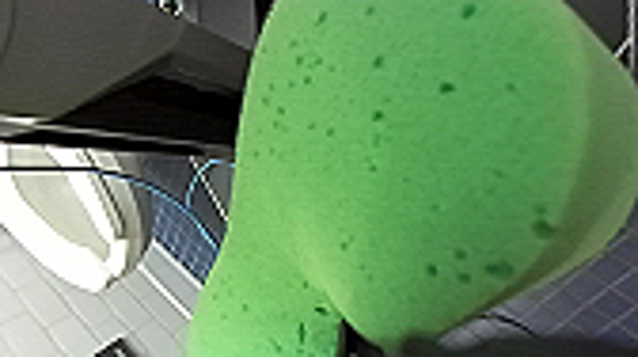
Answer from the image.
Query: Which is closer to where the photo was taken from, the toilet bowl located at 66,229 or point 168,301?
Result: the toilet bowl located at 66,229
Query: Let me know the depth of point 96,24. I need it in inches. Round it.
Result: 6 inches
Query: Is point 47,309 less than 30 inches from the camera? Answer yes or no.
Result: no
Query: What is the depth value of point 81,260 in inches? Round it.
Result: 29 inches
Query: What distance is point 191,267 from the camera at in inches? Round it.
Result: 46 inches
Query: In the actual world, point 96,24 is how far from the toilet bowl located at 66,229 in inches? Round it.
Result: 32 inches
Query: Distance from camera to point 32,309 minus distance to point 93,282: what is it in inches? Round it.
Result: 13 inches
